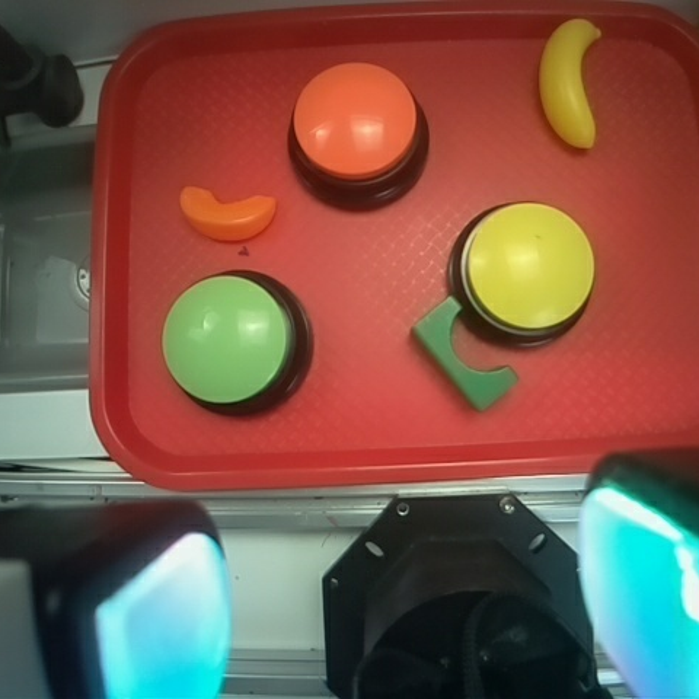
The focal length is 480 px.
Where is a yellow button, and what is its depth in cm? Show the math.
Location: (527, 267)
Edge pixels: (462, 266), (593, 266)
Size in pixels = 593 - 462 = 131 px
True size ~ 7.4 cm
Distance = focal length * true size / size in pixels = 480 * 7.4 / 131 = 27.1 cm
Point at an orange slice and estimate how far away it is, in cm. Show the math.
Location: (227, 211)
Edge pixels: (180, 210), (270, 222)
Size in pixels = sqrt((270 - 180)**2 + (222 - 210)**2) = 91 px
True size ~ 5.5 cm
Distance = focal length * true size / size in pixels = 480 * 5.5 / 91 = 29.0 cm
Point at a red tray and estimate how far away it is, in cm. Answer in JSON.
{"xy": [667, 261], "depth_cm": 30.6}
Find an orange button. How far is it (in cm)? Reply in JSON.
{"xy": [354, 121], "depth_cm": 27.4}
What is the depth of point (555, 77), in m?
0.290
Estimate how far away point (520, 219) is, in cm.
26.9
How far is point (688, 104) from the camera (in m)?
0.314
